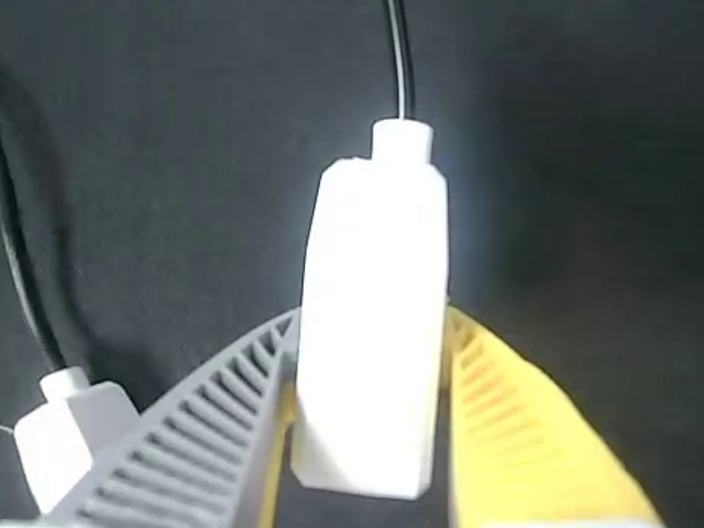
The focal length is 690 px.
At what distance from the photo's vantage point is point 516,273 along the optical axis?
0.539 ft

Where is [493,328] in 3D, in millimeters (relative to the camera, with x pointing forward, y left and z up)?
(169, -35, -16)

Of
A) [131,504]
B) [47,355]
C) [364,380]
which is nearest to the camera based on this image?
[131,504]

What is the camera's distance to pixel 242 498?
0.087 meters

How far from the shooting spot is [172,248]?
18.8 cm

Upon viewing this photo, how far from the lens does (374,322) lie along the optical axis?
0.106m

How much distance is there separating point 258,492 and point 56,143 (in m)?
0.134

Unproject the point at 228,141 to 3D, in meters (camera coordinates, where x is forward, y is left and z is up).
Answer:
(0.175, 0.032, 0.031)

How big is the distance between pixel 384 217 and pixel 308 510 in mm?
117

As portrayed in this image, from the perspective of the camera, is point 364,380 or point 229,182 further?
point 229,182

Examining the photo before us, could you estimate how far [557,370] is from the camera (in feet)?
0.551

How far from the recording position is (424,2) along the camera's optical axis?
0.155 metres

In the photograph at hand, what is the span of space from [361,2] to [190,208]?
0.228 feet

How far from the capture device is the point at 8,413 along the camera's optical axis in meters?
0.215

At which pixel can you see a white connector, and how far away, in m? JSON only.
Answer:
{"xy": [375, 243], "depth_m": 0.105}

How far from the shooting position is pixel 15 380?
0.211 metres

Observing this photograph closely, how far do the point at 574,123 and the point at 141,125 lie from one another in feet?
0.359

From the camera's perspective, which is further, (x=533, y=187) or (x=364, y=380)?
(x=533, y=187)
